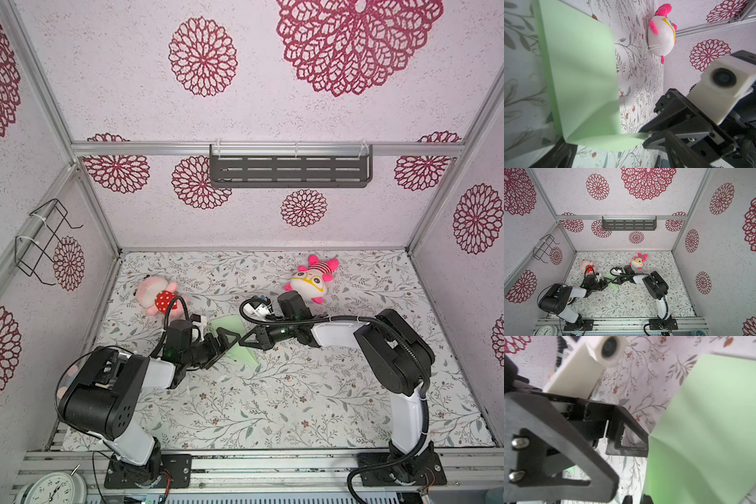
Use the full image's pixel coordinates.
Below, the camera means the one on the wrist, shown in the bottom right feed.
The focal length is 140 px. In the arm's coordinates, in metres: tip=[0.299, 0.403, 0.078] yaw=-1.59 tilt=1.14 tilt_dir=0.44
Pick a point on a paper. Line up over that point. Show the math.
Paper: at (728, 434)
Where the gripper would land: (636, 503)
Error right in the image ≈ 0.058 m
Error up in the image ≈ 0.048 m
Image right, in the arm's axes = (cos(yaw), sin(yaw)) = (cos(-1.59), sin(-1.59)) = (-0.019, -1.000)
Image up, in the arm's axes = (-sin(yaw), cos(yaw)) = (1.000, -0.019)
Move = error right · image right + error up · image up = 0.058 · (-0.019, -1.000) + 0.048 · (1.000, -0.019) = (0.047, -0.059) m
New position = tip + move = (0.299, 0.403) + (0.047, -0.059) = (0.346, 0.344) m
Length of the move = √(0.047² + (-0.059)²) = 0.075 m
Lined up to begin with (within 0.02 m)? 0.075 ≥ 0.02, so no
